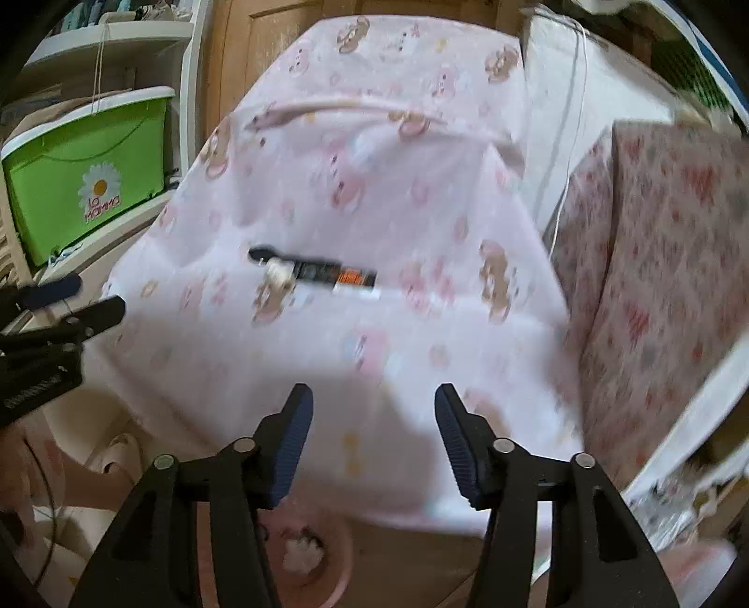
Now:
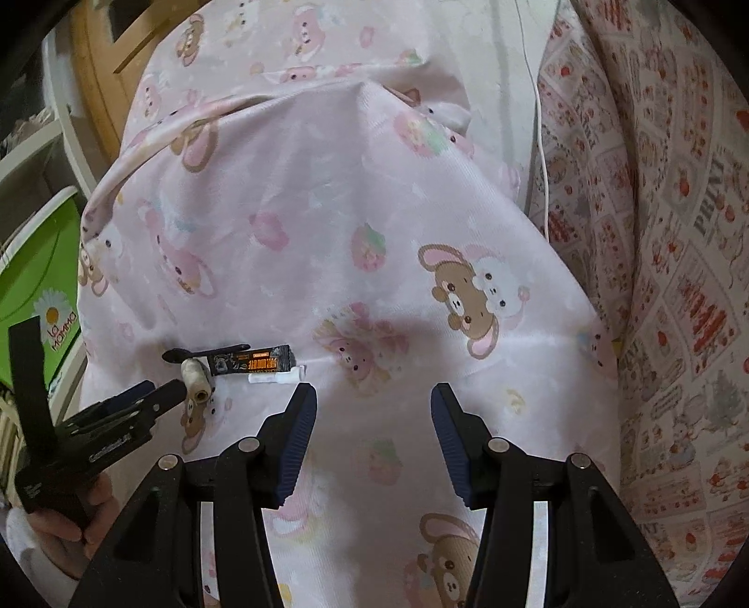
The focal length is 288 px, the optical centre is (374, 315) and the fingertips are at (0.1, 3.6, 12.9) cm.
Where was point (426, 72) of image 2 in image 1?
[513, 150]
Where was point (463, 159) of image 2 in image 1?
[522, 204]
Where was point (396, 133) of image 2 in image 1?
[495, 177]
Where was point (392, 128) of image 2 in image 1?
[494, 174]
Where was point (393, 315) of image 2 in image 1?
[455, 276]
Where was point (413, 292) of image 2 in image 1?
[470, 265]
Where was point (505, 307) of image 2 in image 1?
[518, 294]
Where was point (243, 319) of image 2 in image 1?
[354, 241]
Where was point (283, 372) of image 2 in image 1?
[366, 289]
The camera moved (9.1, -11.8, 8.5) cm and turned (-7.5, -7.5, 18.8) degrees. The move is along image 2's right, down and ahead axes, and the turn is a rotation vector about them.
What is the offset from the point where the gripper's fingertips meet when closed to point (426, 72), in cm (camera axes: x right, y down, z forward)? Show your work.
Match in image 1: (513, 150)
Lens distortion: too large to triangulate
Depth ≈ 16.9 cm
Right of the camera ≈ 4.2 cm
Down from the camera ≈ -19.9 cm
Offset = (right, down, depth) - fingertips = (4.2, -19.9, 16.9) - (0.1, 3.6, 12.9) = (4.1, -23.5, 4.0) cm
Between the fingers? no
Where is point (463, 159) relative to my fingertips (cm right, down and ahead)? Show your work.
Match in image 1: (522, 204)
Lens distortion: too large to triangulate
Depth ≈ 14.8 cm
Right of the camera ≈ 5.3 cm
Down from the camera ≈ -9.4 cm
Offset = (right, down, depth) - fingertips = (5.3, -9.4, 14.8) - (0.1, 3.6, 12.9) = (5.2, -13.0, 1.9) cm
Between the fingers? no
